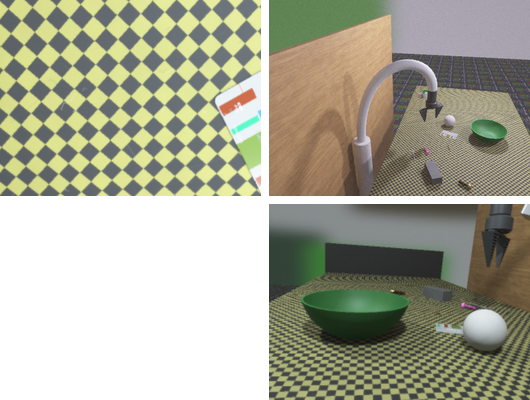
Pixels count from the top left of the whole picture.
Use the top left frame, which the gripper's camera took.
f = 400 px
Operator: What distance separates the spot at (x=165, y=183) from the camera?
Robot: The camera sees the spot at (x=165, y=183) at a depth of 0.251 m.
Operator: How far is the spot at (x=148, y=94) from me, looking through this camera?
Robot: In camera coordinates, the spot at (x=148, y=94) has a depth of 0.238 m.
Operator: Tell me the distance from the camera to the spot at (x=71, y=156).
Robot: Seen from the camera, the spot at (x=71, y=156) lies at a depth of 0.239 m.
